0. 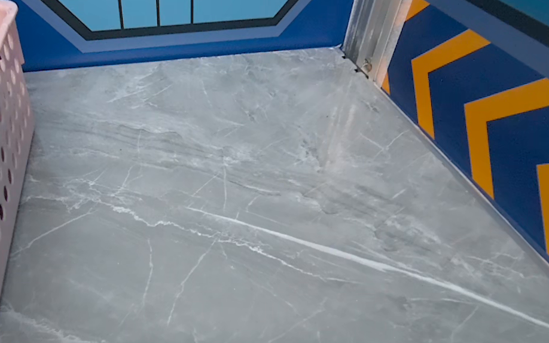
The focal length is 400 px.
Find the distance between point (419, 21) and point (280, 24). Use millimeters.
Somewhere around 135 millimetres.
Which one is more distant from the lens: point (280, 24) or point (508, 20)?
That would be point (280, 24).
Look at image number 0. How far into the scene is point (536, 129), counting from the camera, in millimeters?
Somewhere near 351 millimetres.
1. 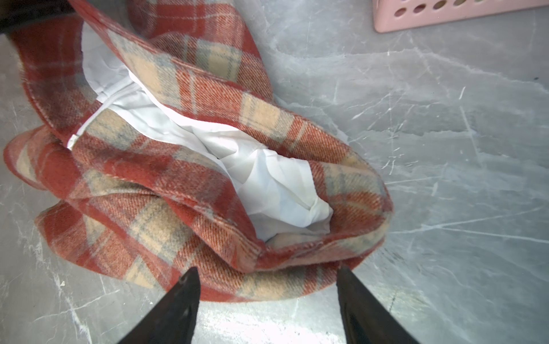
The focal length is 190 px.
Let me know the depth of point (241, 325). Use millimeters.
The camera is 177 millimetres from point (241, 325).
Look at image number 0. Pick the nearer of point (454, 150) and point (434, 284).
I'd say point (434, 284).
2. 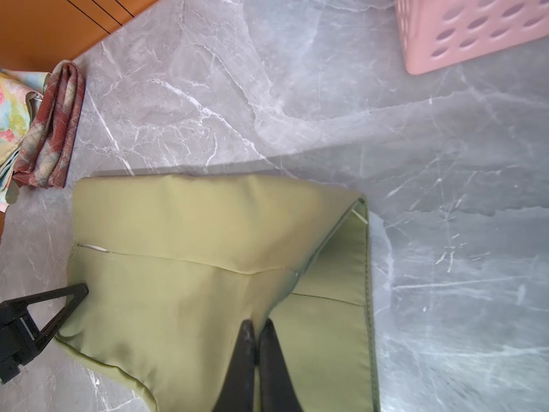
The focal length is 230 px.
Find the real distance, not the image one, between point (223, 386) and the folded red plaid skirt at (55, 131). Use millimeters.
approx 502 millimetres
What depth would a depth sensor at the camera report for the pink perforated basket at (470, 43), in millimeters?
Maybe 154 millimetres.
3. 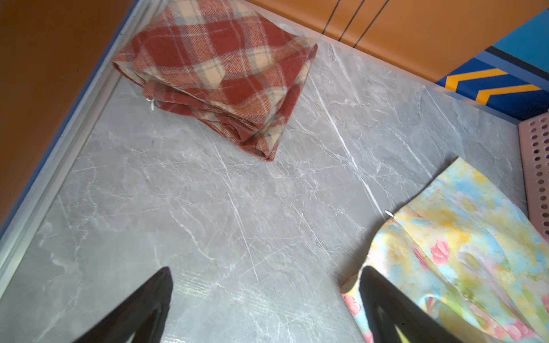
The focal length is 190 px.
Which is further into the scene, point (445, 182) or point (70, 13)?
Point (445, 182) is farther.
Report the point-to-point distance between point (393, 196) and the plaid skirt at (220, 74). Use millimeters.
About 337 millimetres, straight-line.
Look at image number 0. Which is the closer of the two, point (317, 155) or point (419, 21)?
Point (317, 155), I think.
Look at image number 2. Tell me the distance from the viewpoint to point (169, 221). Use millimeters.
Close to 246 millimetres.
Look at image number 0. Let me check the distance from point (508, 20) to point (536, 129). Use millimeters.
Around 82 millimetres, point to point.
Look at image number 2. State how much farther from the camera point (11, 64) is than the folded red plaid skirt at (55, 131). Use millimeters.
Close to 109 millimetres.
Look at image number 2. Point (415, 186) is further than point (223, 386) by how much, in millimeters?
Estimated 111 millimetres.
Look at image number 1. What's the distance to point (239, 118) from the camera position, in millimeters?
Approximately 155 millimetres.
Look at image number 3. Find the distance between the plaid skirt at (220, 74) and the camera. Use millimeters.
That's 282 millimetres.
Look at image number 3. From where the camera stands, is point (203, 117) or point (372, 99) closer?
Point (203, 117) is the nearer one.
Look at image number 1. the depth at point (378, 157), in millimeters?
Somewhere near 174 millimetres.
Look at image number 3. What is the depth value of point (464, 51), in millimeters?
Maybe 359 millimetres.
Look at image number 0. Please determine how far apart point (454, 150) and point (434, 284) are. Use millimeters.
Roughly 209 millimetres.
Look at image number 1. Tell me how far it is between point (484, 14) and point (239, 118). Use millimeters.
It comes to 233 millimetres.
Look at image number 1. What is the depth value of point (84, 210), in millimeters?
About 156 millimetres from the camera.
